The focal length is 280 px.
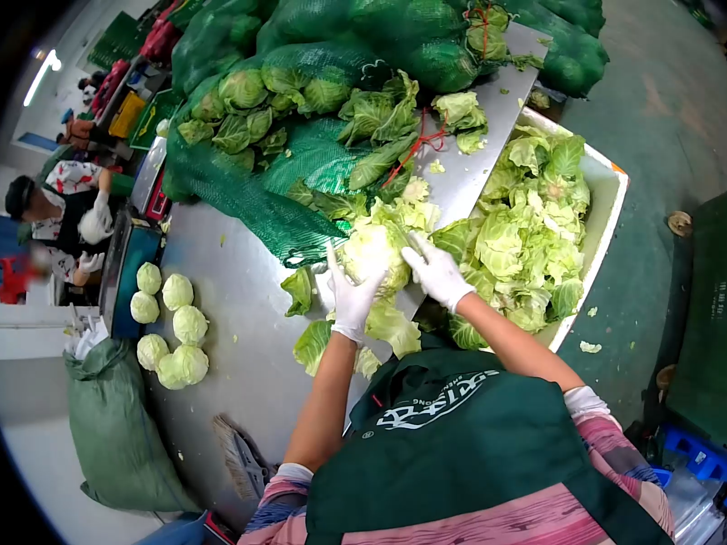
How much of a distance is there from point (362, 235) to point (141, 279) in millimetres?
896

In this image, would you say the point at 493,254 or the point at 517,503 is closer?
the point at 517,503

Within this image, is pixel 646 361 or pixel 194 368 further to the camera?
pixel 646 361

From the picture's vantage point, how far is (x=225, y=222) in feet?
2.53

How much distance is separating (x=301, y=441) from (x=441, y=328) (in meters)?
0.41

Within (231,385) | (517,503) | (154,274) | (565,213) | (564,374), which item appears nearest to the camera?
(517,503)

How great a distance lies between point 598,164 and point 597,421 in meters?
0.74

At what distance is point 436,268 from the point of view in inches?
16.34

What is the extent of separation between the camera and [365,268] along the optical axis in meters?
0.46

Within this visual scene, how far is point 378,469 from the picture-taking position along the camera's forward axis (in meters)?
0.19

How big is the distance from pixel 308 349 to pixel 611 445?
575 mm

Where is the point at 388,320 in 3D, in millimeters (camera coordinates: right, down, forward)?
(52, 100, 571)

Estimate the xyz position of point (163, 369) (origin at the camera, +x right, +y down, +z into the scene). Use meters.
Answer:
(-0.644, 0.295, 0.676)

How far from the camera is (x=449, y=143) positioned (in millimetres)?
560

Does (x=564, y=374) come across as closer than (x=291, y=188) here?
Yes

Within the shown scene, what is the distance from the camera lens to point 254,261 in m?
0.70

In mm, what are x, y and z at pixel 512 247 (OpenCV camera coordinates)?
(337, -58, 571)

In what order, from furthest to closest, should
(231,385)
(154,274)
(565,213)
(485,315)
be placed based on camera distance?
(154,274), (231,385), (565,213), (485,315)

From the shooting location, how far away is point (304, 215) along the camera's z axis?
60.0cm

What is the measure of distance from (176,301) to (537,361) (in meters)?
0.90

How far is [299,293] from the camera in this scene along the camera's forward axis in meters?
0.61

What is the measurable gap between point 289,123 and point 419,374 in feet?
2.45

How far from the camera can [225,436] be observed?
2.205 feet
